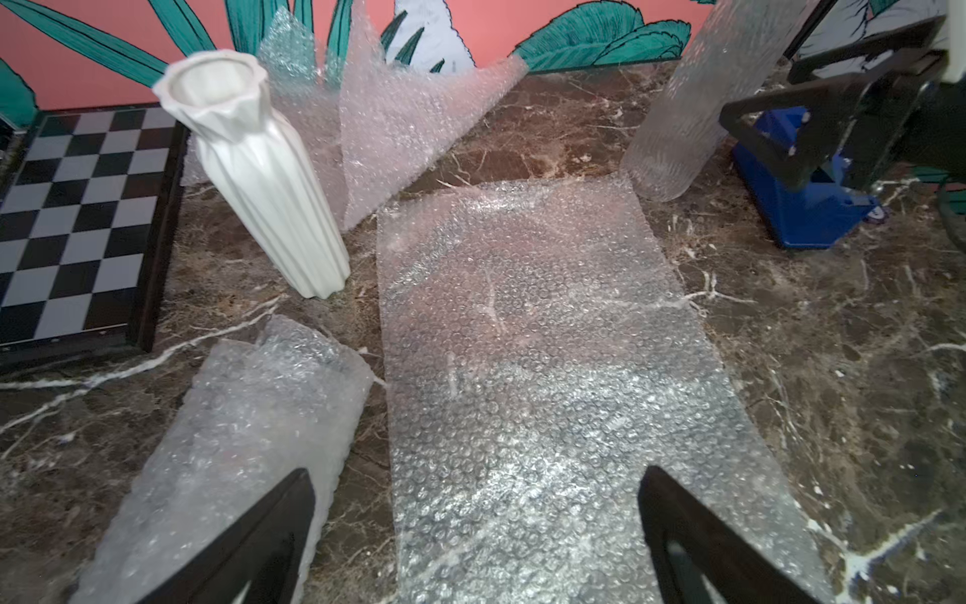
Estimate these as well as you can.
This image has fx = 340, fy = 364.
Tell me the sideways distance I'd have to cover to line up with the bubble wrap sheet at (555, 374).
Right: 7.3 cm
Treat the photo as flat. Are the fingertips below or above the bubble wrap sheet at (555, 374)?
Below
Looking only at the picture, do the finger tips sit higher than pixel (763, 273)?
No
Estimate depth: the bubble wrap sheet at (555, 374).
30.5 cm
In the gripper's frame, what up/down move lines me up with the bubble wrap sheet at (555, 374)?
Down: 11.0 cm
